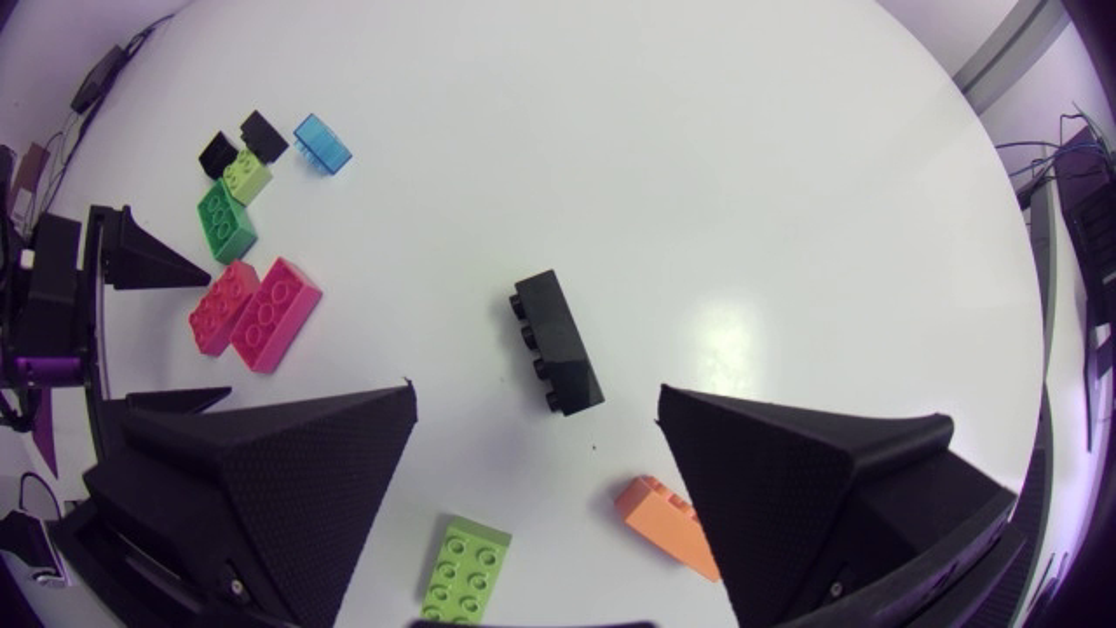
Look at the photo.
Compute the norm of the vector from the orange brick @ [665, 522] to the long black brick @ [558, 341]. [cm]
9.6 cm
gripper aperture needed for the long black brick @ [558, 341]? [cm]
2.2 cm
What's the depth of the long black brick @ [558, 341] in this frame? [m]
0.171 m
